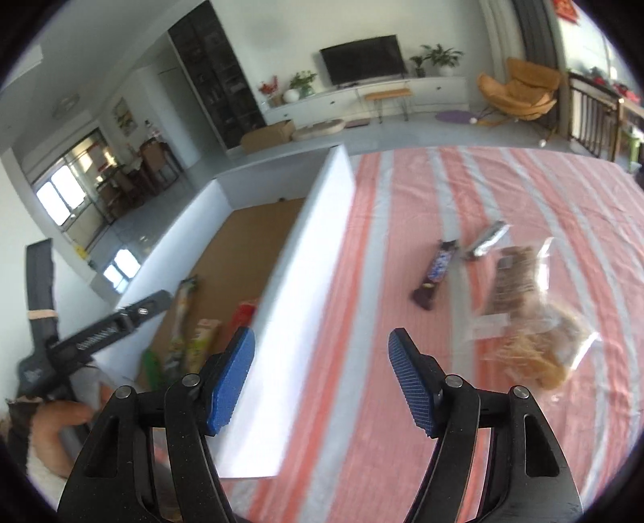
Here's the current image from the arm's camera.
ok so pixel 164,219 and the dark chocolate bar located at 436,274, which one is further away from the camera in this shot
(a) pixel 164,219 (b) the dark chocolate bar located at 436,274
(a) pixel 164,219
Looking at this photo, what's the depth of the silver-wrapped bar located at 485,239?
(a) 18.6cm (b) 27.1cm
(b) 27.1cm
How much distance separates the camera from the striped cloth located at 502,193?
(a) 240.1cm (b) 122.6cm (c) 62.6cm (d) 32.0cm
(d) 32.0cm
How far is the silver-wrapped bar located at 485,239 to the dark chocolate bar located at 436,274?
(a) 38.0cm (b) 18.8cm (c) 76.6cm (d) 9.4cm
(d) 9.4cm
